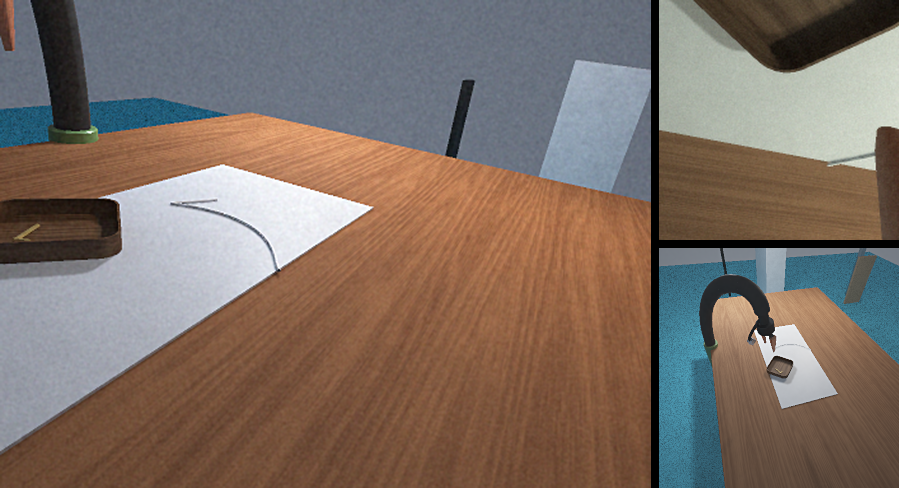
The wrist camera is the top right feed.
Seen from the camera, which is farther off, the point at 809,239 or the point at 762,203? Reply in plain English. the point at 809,239
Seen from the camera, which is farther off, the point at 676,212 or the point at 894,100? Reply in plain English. the point at 676,212
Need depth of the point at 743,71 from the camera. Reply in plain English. The depth is 35.6 cm.
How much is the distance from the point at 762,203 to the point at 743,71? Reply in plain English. Straight line: 27.9 cm.
